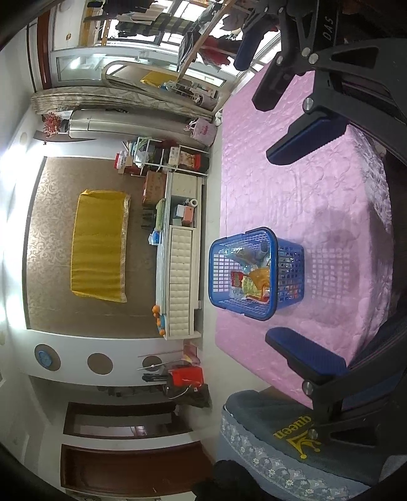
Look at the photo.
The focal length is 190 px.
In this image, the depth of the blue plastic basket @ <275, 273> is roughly 30.3 cm.
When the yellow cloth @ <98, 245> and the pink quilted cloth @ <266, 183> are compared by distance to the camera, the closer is the pink quilted cloth.
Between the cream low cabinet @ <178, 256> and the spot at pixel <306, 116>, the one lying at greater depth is the cream low cabinet @ <178, 256>.
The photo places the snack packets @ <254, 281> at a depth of 45.6 cm.
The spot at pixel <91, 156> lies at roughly 170.2 cm from the camera.
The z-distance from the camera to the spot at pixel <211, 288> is 51.1 cm.
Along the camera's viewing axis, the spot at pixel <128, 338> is 175.6 cm out.
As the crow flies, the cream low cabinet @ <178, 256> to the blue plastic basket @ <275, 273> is 148.6 cm.
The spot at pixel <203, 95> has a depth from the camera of 182.2 cm.
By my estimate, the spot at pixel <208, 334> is 162.5 cm from the camera.
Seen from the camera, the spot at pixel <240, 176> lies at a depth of 62.8 cm.
